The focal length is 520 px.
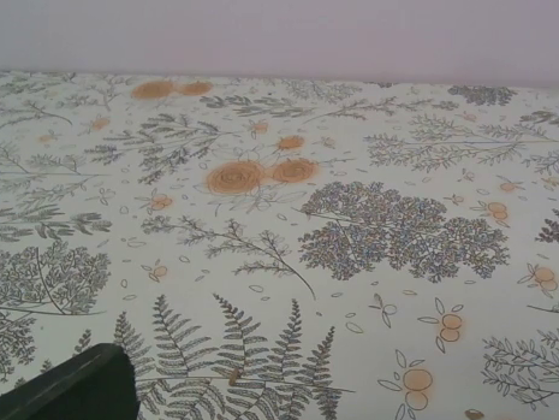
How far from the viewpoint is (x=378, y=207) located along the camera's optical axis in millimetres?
323

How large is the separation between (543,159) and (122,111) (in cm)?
35.2

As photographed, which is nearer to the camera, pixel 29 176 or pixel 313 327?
pixel 313 327

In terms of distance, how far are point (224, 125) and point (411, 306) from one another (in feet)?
0.781

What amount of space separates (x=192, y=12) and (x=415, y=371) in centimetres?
38.2

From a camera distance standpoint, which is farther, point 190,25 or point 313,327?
point 190,25

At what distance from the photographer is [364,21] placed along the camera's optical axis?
1.435ft

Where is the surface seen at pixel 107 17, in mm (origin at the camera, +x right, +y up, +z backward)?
(-159, 181, -509)

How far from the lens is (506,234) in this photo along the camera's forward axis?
11.25 inches

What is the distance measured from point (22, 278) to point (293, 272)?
153mm

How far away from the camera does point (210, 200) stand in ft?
1.159

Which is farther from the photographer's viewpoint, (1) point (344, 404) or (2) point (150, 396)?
(2) point (150, 396)

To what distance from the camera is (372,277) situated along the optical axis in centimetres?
27.7

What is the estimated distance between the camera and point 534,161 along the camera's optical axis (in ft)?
1.104

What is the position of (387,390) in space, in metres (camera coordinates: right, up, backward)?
(0.047, -0.078, -0.223)

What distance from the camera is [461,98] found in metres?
0.423

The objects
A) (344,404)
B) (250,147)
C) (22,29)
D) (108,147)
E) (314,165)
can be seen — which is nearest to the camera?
(344,404)

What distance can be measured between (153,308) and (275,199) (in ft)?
0.341

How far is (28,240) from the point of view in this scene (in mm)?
345

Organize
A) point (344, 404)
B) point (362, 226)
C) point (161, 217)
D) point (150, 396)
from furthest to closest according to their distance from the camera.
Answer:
point (161, 217)
point (362, 226)
point (150, 396)
point (344, 404)

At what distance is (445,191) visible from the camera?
1.066ft

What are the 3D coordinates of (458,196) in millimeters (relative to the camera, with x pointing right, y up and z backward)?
(115, 8, -318)

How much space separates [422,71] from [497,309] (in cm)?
27.2
